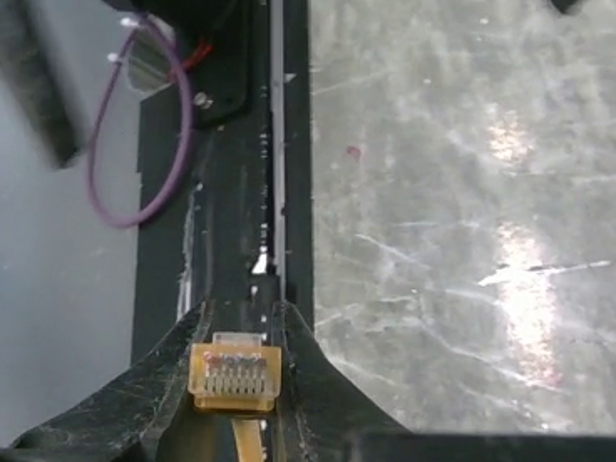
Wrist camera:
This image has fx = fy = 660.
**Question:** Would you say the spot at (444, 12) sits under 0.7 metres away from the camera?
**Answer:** Yes.

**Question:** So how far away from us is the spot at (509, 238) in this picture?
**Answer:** Close to 0.334 metres.

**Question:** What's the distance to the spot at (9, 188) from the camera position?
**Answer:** The camera is 0.621 metres from the spot at (9, 188).

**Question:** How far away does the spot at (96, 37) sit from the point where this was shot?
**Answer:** Depth: 0.606 metres.

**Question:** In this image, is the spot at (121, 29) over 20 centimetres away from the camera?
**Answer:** Yes.

